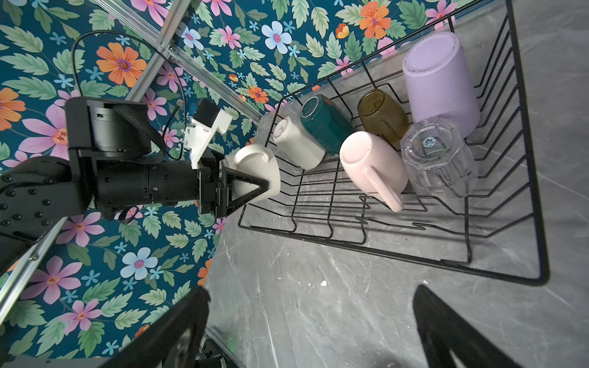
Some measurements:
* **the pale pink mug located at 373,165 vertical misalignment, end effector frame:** down by 0.025 meters
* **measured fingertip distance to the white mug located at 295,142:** 0.372 meters
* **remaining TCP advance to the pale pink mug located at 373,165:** 0.195 meters
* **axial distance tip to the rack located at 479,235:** 0.144 meters
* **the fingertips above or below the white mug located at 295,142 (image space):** below
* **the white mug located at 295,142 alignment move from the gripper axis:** left by 0.022 meters, down by 0.049 meters
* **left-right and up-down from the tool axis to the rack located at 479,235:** right by 0.224 meters, down by 0.097 meters
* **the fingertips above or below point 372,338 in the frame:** above
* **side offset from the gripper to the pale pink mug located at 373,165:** right by 0.091 meters
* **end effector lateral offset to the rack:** right by 0.224 meters
